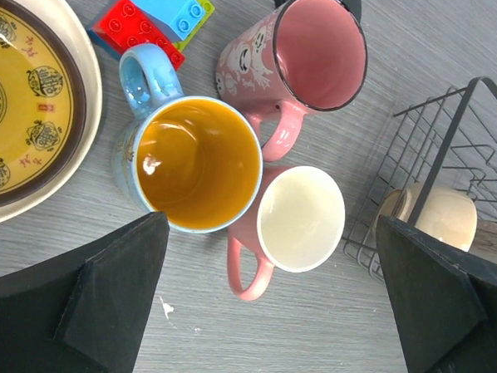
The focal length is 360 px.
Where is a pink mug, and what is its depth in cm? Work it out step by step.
Pixel: (290, 225)
Opposite edges: (244, 299), (322, 171)
Size in pixels = sqrt((322 - 244)^2 + (299 - 171)^2) = 150 px
Actual size ≈ 11.7 cm
Depth = focal length * actual size / size in pixels = 360 * 11.7 / 150 = 28.1 cm
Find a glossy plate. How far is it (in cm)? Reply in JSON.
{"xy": [47, 5], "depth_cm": 26.2}
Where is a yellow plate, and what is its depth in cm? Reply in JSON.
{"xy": [3, 86], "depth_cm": 25.2}
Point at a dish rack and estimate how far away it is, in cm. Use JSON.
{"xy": [466, 144], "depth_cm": 55.0}
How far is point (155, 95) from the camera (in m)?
0.219
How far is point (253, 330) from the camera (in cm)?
37.7
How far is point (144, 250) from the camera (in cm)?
12.3
